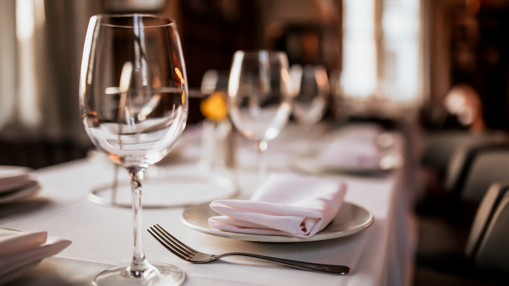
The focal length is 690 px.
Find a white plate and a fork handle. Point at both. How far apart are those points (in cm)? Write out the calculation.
White plate: at (333, 230), depth ≈ 66.8 cm
Fork handle: at (298, 264), depth ≈ 61.2 cm
Gap in the image plane ≈ 4.4 cm
Depth gap = 66.8 - 61.2 = 5.6 cm
Total distance = sqrt(gap in the image plane^2 + depth gap^2) = sqrt(4.4^2 + 5.6^2) = 7.1 cm
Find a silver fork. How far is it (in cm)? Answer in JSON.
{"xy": [211, 257], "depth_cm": 63.2}
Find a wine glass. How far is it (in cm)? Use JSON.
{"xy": [259, 97], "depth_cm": 96.1}
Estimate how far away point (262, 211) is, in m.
0.66
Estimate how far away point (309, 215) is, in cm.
64.7
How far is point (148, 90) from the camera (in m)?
0.61
